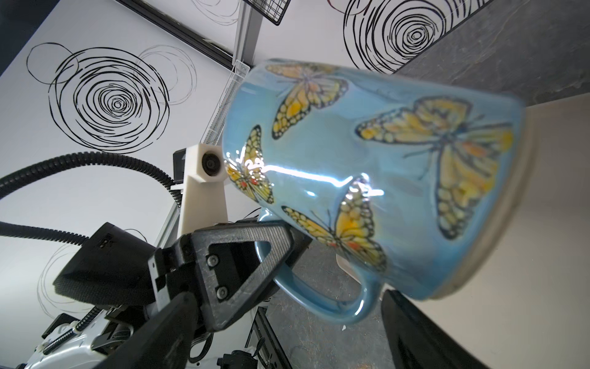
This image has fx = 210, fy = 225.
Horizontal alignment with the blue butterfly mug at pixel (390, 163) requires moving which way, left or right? Relative to my fingers, the blue butterfly mug at pixel (390, 163) is on my right.
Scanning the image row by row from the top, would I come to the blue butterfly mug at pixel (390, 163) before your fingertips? Yes.
